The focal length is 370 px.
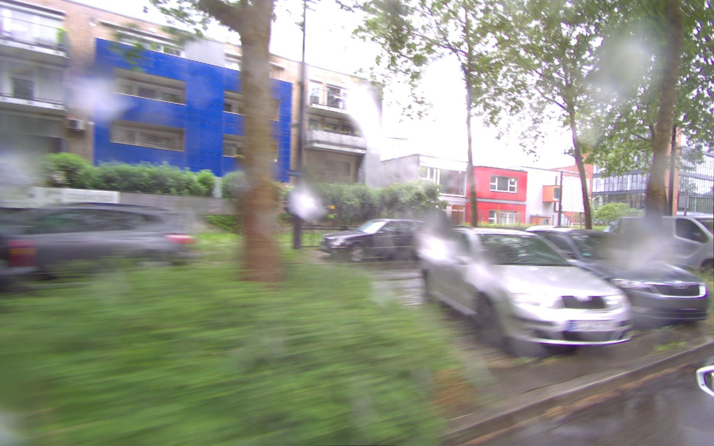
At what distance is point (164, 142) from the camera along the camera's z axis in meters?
22.1

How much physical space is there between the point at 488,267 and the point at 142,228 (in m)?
6.04

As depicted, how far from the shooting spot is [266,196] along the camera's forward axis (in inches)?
169

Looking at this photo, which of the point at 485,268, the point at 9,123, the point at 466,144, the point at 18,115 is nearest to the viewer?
the point at 485,268

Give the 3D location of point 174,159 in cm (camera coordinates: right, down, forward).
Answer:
(-1025, -352, 2030)

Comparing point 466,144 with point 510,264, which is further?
point 466,144

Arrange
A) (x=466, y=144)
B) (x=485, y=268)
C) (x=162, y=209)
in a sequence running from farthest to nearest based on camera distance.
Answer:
(x=466, y=144) → (x=162, y=209) → (x=485, y=268)

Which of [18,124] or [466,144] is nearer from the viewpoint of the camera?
[466,144]

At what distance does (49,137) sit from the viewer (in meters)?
19.4

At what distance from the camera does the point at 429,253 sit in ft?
22.5

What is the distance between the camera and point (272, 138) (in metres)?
4.45

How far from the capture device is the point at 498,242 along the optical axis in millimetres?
6336

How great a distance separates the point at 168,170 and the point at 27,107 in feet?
28.5

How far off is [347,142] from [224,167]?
10548mm

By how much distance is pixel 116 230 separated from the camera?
21.3 ft

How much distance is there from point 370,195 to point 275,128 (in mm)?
21781

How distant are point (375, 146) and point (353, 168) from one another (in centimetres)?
257

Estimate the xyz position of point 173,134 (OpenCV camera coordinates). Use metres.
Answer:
(-12.15, -5.72, 23.93)

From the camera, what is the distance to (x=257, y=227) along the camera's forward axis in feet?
13.8

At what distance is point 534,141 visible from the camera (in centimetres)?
2037

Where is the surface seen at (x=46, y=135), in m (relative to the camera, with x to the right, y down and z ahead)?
(-16.55, -4.59, 19.34)

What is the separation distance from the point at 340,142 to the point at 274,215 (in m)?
24.7

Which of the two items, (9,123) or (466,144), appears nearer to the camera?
(466,144)
